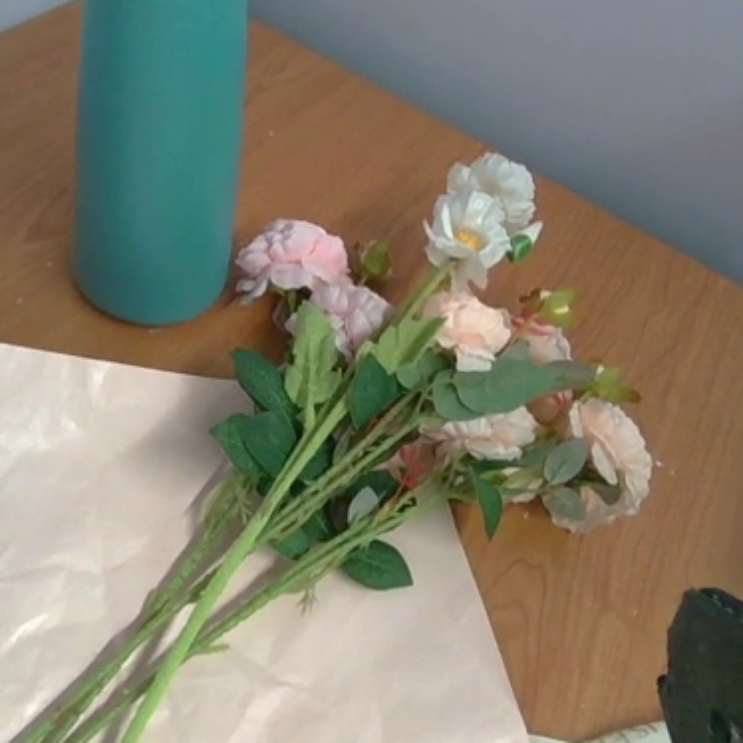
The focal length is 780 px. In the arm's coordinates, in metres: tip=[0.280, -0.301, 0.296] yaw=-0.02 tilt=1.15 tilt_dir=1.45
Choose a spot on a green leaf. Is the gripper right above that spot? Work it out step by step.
Green leaf: pixel (376, 565)
Going straight down, the gripper lands: below the picture
Gap right in the picture ≈ 0.099 m
Gap up in the picture ≈ 0.144 m
Picture right, in the arm's axes = (cos(yaw), sin(yaw)) = (cos(-0.02), sin(-0.02)) = (1.000, -0.020)
Picture up, in the arm's axes = (-sin(yaw), cos(yaw)) = (0.020, 1.000)
Move = gap right · picture right + gap up · picture up = 0.099 · (1.000, -0.020) + 0.144 · (0.020, 1.000) = (0.102, 0.142) m
Target = tip + move = (0.280, -0.301) + (0.102, 0.142) = (0.382, -0.159) m
Length of the move = √(0.102² + 0.142²) = 0.175 m
Lined up (within 0.02 m)? 0.175 ≥ 0.02, so no
